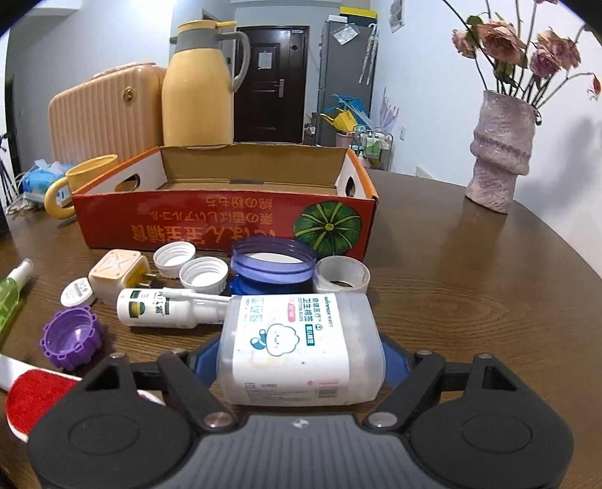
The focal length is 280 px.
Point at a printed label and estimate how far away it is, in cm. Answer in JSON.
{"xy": [291, 359], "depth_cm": 12.9}
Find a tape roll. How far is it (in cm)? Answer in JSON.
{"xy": [335, 274], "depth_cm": 23.2}
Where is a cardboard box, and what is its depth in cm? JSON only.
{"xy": [210, 197], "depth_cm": 22.7}
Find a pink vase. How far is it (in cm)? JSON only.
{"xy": [504, 131], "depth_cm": 36.8}
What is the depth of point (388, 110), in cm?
190.1
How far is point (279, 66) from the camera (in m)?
3.600
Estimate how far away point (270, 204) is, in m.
0.231
